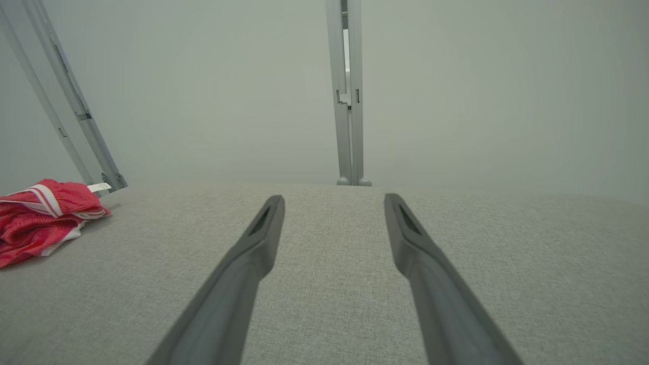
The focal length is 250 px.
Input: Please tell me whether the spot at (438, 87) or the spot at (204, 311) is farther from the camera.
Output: The spot at (438, 87), I'd say.
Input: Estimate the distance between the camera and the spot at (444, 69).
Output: Maybe 0.583 meters.
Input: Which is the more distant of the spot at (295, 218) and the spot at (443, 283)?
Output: That's the spot at (295, 218).
